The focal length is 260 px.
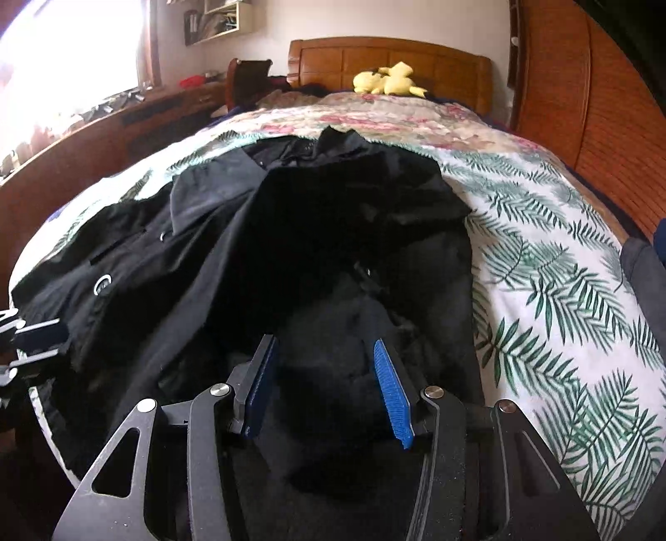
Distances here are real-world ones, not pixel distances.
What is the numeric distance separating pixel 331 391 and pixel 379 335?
0.04 m

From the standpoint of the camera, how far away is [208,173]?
382mm

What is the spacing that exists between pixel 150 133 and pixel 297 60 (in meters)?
1.19

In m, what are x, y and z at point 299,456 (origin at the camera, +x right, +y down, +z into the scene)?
(-0.012, 0.079, 0.091)

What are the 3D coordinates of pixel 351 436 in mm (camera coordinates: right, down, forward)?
(11, 72, 98)

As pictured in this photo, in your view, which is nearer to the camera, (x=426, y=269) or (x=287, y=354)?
(x=287, y=354)

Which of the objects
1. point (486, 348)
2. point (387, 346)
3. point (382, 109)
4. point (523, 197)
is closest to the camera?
point (387, 346)

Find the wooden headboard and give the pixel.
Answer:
(396, 54)

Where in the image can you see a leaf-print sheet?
[562, 291]

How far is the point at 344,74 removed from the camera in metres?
1.40

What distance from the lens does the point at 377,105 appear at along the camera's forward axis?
1.17 m

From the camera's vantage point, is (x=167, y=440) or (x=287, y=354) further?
(x=287, y=354)

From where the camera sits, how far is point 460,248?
227 mm

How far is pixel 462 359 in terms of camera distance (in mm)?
133

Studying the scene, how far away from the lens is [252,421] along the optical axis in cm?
6.8

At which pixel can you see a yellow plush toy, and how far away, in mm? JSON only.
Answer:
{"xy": [387, 81], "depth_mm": 1246}

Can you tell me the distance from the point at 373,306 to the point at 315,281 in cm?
4.3

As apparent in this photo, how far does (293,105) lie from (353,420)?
1572mm

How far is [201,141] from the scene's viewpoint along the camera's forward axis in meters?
0.69

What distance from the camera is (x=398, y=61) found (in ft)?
4.11

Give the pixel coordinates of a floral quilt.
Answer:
[375,117]

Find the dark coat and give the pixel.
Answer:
[333, 233]
